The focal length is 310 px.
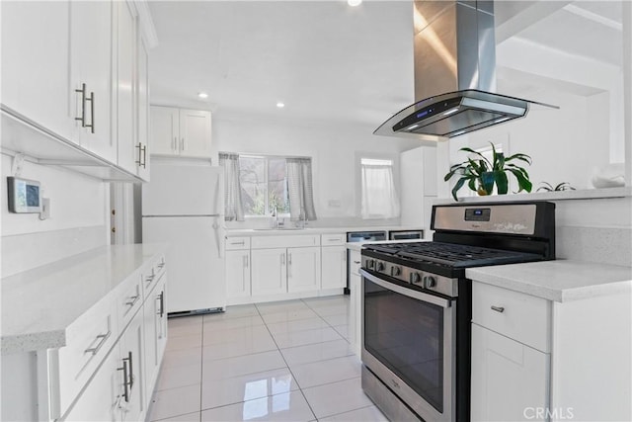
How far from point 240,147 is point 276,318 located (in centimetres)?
239

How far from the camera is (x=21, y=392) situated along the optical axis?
661 millimetres

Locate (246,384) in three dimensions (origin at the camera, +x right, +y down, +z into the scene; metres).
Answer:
(-0.46, 1.15, 2.08)

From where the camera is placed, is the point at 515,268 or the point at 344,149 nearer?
the point at 515,268

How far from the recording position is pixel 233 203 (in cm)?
427

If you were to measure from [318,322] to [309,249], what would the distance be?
1049 millimetres

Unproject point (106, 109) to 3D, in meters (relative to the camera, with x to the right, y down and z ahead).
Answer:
(-1.00, -0.49, 1.50)

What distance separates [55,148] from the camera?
123 centimetres

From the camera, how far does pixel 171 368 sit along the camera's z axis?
90.2 inches

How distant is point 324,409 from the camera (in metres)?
1.81

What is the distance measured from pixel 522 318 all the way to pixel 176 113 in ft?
13.2

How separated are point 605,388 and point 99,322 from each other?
5.35ft

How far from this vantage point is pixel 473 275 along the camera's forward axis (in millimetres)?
1196

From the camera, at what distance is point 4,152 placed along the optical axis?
4.07 feet

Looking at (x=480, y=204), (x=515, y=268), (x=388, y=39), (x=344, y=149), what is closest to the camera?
(x=515, y=268)

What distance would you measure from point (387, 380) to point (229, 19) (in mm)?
2513

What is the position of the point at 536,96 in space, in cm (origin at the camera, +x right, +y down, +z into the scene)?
(259, -134, 367)

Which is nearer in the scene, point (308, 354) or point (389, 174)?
point (308, 354)

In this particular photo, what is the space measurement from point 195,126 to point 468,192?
3.49 meters

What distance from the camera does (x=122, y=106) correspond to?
1759 mm

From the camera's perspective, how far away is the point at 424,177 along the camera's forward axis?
4605 millimetres

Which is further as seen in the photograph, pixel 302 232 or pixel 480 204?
pixel 302 232

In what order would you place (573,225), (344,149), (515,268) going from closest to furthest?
(515,268) → (573,225) → (344,149)
